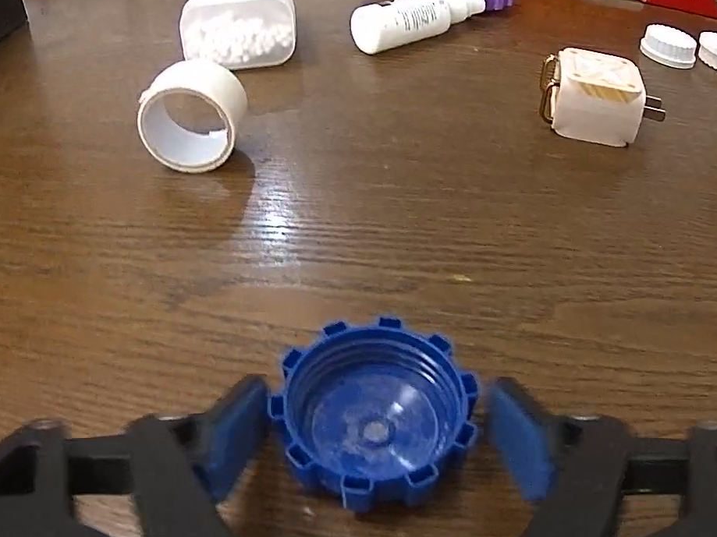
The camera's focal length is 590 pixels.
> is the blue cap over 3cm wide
Yes.
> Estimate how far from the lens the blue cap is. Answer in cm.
15.5
